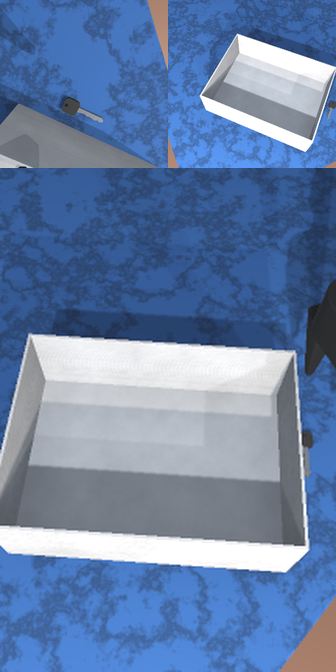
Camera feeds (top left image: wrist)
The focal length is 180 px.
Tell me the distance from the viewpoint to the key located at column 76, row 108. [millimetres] About 217 millimetres
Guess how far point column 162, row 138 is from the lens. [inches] About 9.2 inches
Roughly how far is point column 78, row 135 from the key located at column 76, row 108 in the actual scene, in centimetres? About 3.3 centimetres
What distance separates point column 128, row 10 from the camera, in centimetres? About 19.1 centimetres
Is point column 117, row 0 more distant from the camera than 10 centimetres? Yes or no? Yes
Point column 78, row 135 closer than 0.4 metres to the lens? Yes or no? Yes
